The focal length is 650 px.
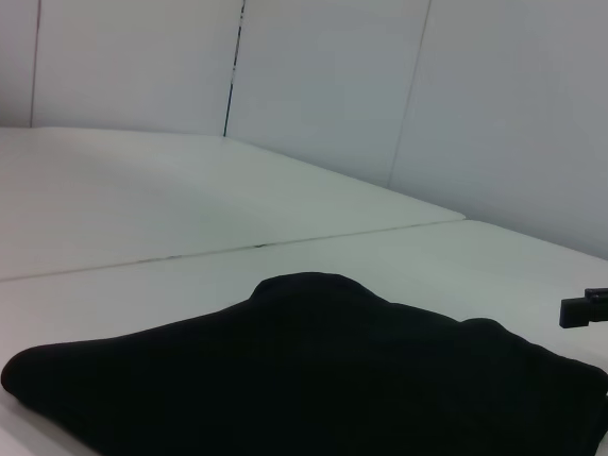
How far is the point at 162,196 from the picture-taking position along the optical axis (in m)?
0.744

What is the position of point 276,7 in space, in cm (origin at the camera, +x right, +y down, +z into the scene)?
(-4.8, -38.6, 114.9)

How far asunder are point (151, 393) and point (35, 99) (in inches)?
31.81

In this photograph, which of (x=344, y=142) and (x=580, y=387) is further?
(x=344, y=142)

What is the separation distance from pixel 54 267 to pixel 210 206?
0.272 metres

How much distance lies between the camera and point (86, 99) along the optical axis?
1.052m

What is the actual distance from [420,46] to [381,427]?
0.787m

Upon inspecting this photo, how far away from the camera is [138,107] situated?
1117mm

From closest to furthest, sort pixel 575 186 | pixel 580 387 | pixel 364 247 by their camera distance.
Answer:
pixel 580 387 < pixel 364 247 < pixel 575 186

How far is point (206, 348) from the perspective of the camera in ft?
1.219

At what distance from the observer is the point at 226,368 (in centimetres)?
35.6

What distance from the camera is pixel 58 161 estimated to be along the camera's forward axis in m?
0.819

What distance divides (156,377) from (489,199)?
733 millimetres

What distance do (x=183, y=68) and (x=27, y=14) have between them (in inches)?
10.78

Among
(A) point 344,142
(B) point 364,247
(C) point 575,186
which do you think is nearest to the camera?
(B) point 364,247

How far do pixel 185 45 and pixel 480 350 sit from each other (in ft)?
2.852

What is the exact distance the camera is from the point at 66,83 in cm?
102.3

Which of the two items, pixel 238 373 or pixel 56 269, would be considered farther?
pixel 56 269

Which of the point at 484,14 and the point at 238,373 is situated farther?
the point at 484,14

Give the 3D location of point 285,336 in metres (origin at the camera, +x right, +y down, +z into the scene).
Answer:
(-0.012, 0.068, 0.402)

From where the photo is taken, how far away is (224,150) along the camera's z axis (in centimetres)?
111.4

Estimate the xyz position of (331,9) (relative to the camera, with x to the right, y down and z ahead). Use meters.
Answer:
(0.045, -0.363, 1.087)

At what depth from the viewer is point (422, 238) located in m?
0.779
